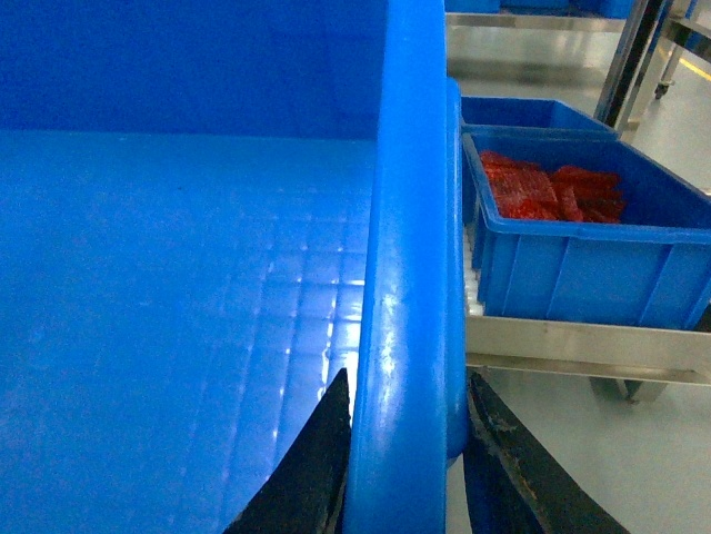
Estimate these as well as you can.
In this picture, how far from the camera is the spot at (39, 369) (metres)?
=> Approx. 0.240 m
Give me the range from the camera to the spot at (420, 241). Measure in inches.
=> Approx. 3.5 in
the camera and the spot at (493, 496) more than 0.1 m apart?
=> No
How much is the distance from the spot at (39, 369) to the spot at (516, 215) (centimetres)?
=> Approx. 71.7 cm
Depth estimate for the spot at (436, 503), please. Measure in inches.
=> Approx. 2.8 in
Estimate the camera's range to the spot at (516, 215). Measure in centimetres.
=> Approx. 78.2 cm
